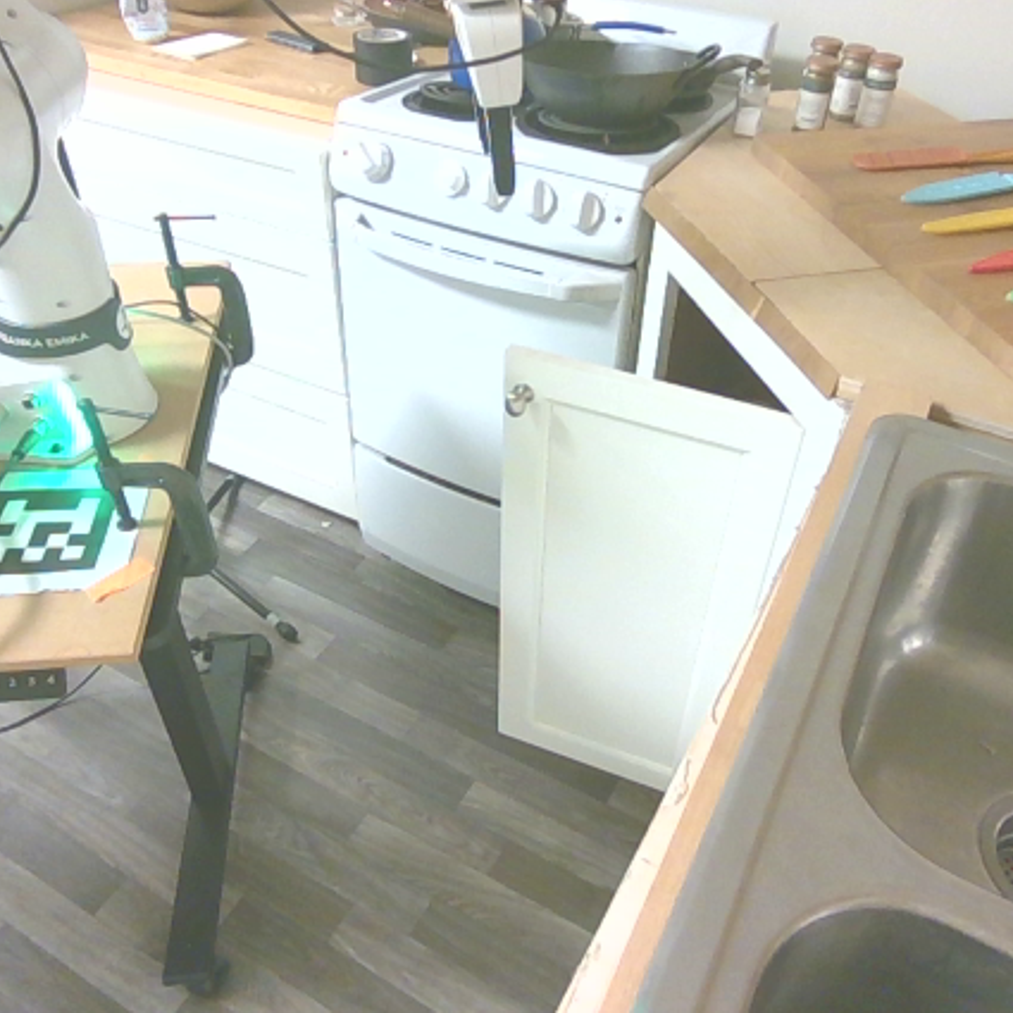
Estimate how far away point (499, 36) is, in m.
0.747
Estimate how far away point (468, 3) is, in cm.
74.0
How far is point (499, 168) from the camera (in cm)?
86.3
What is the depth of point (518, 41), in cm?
75.1
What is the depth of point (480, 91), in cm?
76.8
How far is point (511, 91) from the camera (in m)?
0.772
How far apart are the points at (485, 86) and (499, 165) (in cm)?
10.3
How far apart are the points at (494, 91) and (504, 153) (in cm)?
8.8
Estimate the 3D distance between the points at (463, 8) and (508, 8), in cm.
3.6
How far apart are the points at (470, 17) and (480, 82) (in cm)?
4.8
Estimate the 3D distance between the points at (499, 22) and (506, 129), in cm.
10.7
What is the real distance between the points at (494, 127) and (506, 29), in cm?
10.0
